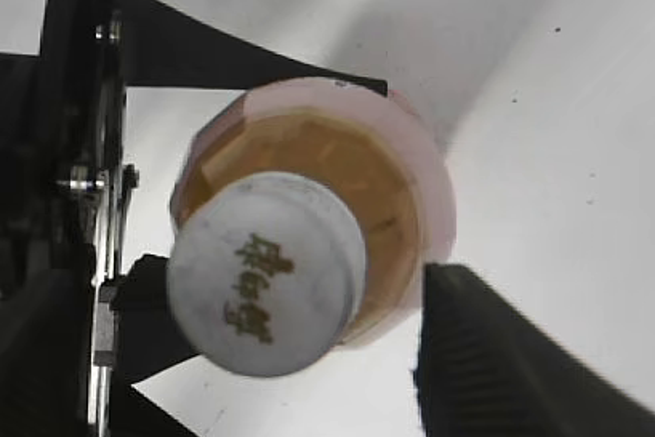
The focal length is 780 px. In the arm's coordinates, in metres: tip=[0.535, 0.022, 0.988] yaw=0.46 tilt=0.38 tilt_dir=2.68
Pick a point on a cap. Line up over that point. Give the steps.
Cap: pixel (268, 272)
Going straight down, the gripper lands at: (251, 323)
Offset right in the picture: about 0.003 m
Offset up in the picture: about 0.009 m
Picture right, in the arm's axes = (cos(yaw), sin(yaw)) = (cos(0.46), sin(0.46)) = (0.896, 0.444)
Picture up, in the arm's axes = (-sin(yaw), cos(yaw)) = (-0.444, 0.896)
Move = offset right * picture right + offset up * picture up = 0.003 * (0.896, 0.444) + 0.009 * (-0.444, 0.896) = (-0.001, 0.009) m
Goal = tip + move = (0.535, 0.022) + (-0.001, 0.009) = (0.534, 0.031) m
Length of the move = sqrt((-0.001)^2 + 0.009^2) = 0.009 m
Lined up before the move (within 0.02 m)? 0.009 < 0.02, so yes
